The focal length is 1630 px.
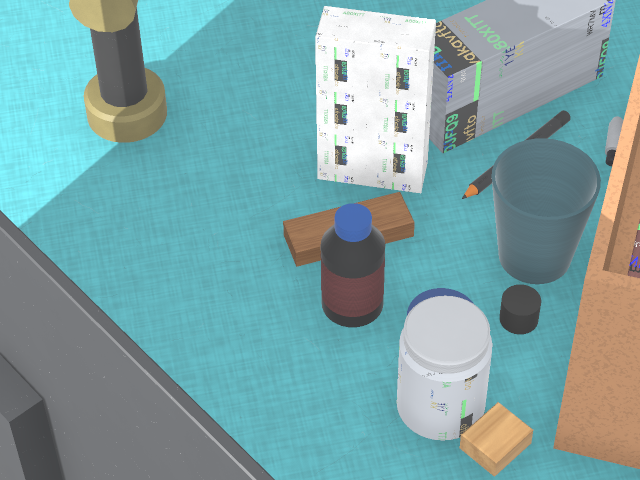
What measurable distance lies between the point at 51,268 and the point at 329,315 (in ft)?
1.787

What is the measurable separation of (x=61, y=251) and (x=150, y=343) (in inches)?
5.19

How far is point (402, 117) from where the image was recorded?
1409 millimetres

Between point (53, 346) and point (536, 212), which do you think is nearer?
point (53, 346)

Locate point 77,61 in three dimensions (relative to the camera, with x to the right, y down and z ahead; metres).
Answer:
(-0.237, -0.174, 1.594)

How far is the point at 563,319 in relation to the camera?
1.388 m

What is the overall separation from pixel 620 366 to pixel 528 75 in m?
0.388

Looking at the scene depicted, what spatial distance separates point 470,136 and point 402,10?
0.617 feet

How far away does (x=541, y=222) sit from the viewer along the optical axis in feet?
4.363

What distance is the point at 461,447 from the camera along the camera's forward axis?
1.303 meters

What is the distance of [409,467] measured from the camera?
4.255 feet

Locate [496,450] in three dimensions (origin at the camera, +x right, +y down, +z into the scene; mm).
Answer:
(138, 165, 1280)

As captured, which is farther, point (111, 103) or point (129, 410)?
point (111, 103)

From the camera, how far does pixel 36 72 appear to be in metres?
1.585

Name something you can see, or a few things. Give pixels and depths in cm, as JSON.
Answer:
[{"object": "box", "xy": [512, 62], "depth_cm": 147.3}, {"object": "cup", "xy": [542, 192], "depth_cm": 141.9}]

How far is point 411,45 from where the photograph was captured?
1347mm

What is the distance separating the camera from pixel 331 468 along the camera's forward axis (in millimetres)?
1297

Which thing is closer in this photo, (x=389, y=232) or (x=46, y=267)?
(x=46, y=267)
